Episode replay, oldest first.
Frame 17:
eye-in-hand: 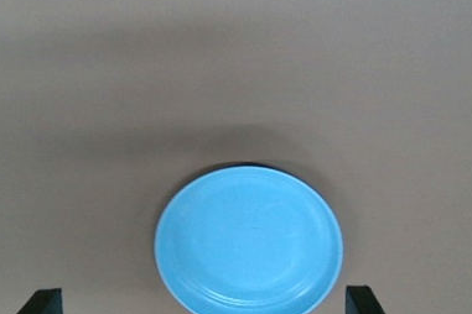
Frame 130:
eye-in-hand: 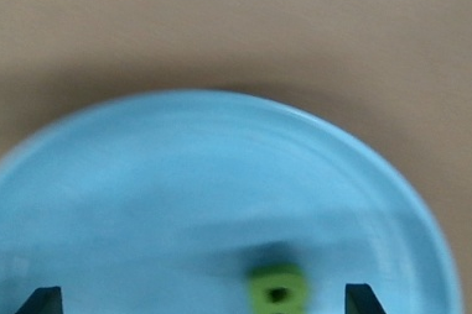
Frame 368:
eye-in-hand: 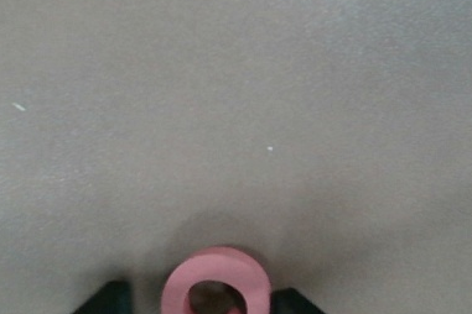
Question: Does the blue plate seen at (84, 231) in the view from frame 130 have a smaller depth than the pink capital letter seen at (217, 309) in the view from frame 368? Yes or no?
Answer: no

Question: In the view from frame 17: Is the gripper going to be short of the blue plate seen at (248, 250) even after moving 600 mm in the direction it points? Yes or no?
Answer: no

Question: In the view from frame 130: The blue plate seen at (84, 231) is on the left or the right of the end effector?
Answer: left

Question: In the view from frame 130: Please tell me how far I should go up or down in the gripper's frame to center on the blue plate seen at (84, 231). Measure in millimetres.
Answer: up by 13 mm

